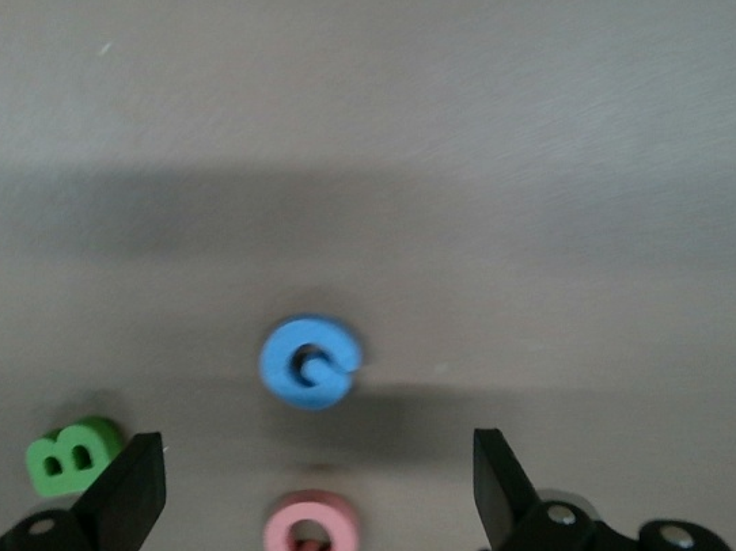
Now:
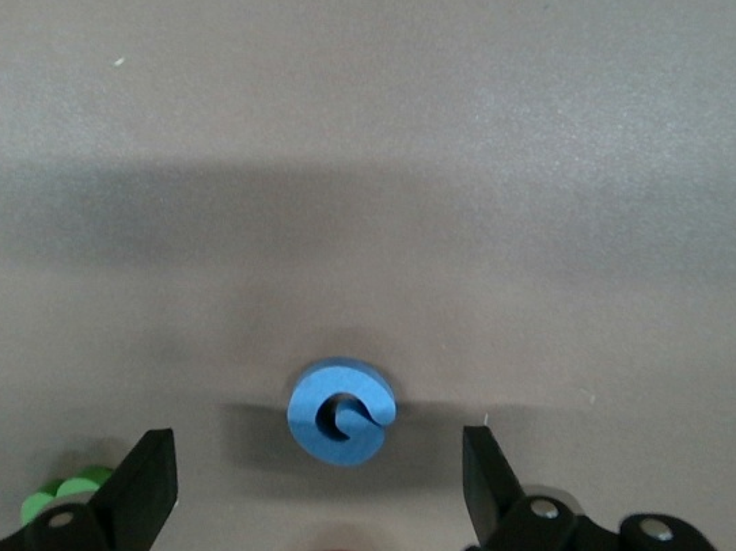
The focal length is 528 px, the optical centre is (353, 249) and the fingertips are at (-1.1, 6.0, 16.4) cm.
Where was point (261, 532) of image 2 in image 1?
[240, 475]
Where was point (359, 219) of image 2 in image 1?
[346, 214]
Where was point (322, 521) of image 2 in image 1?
[295, 463]
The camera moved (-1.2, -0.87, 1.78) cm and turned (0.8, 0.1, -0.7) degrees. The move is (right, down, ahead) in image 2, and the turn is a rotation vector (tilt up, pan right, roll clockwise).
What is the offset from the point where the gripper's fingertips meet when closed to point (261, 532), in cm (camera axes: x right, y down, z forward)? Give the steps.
In image 1: (240, 475)
Lens distortion: small
With the camera's turn undone = (240, 475) rotated by (-0.8, -0.1, 0.7) degrees = (236, 482)
Disparity in y = 482 - 532 = -50 px
Pixels from centre = 482 - 249 = 233 px
Depth = (focal length * move down - pixels from centre * move ahead) / disparity = (528 * (-0.87) - 233 * 1.78) / (-50) = (-459.36 - 414.74) / (-50) = -874.1 / (-50) = 17.5 cm
Right of the camera = (x - centre x) * depth / focal length = (261 - 353) * 17.5 / 528 = -3.0 cm
Down from the camera = (y - centre y) * depth / focal length = (532 - 249) * 17.5 / 528 = 9.4 cm
From the fingertips = (right, down, depth) - fingertips = (-3.0, 9.4, 17.5) - (-1.1, 6.0, 16.4) = (-1.9, 3.4, 1.1) cm
Between the fingers? no
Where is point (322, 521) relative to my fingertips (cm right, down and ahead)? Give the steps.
In image 1: (295, 463)
Lens distortion: small
With the camera's turn undone = (295, 463) rotated by (-0.8, -0.1, 0.7) degrees = (291, 471)
Disparity in y = 471 - 521 = -50 px
Pixels from centre = 471 - 249 = 222 px
Depth = (focal length * move down - pixels from centre * move ahead) / disparity = (528 * (-0.87) - 222 * 1.78) / (-50) = (-459.36 - 395.16) / (-50) = -854.52 / (-50) = 17.1 cm
Right of the camera = (x - centre x) * depth / focal length = (322 - 353) * 17.1 / 528 = -1.0 cm
Down from the camera = (y - centre y) * depth / focal length = (521 - 249) * 17.1 / 528 = 8.8 cm
From the fingertips = (right, down, depth) - fingertips = (-1.0, 8.8, 17.1) - (-1.1, 6.0, 16.4) = (0.1, 2.8, 0.7) cm
Between the fingers? no
